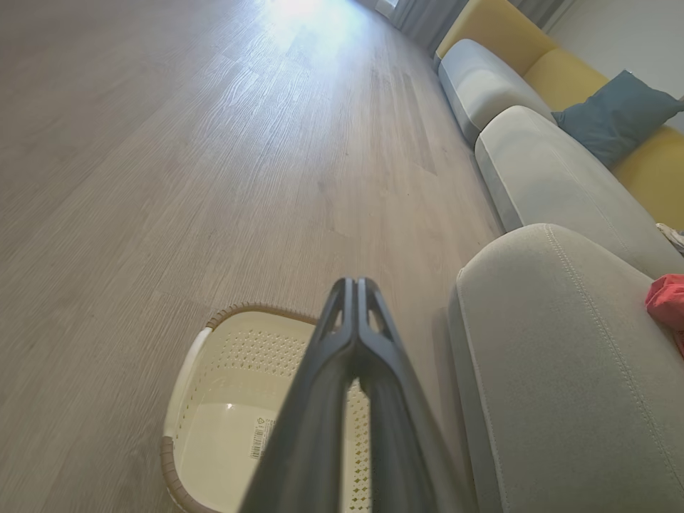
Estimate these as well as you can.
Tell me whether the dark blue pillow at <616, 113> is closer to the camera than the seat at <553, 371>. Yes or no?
No
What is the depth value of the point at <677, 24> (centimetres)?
186.5
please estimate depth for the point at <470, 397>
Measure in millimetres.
614
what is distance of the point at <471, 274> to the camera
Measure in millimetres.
733
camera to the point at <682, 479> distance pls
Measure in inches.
13.3
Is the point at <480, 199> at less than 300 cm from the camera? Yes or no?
Yes
